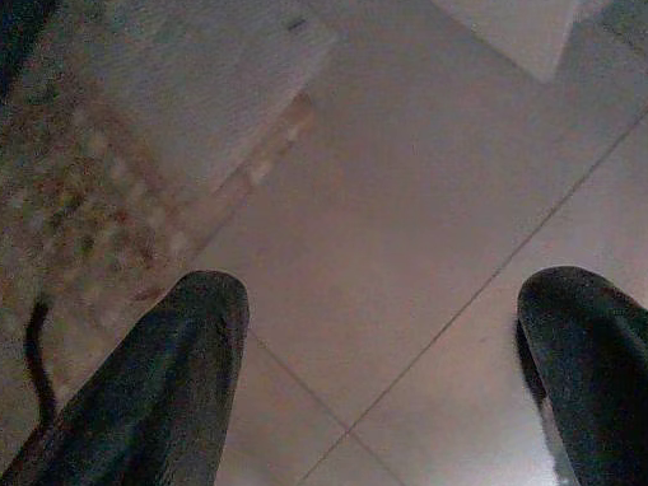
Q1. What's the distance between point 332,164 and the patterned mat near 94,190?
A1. Around 37.7 cm.

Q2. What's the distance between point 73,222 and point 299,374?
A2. Around 42.6 cm.

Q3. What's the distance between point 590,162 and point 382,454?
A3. Around 43.0 cm.

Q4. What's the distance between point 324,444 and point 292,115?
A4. Around 43.2 cm.

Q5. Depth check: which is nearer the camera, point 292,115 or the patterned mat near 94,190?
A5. It's point 292,115.

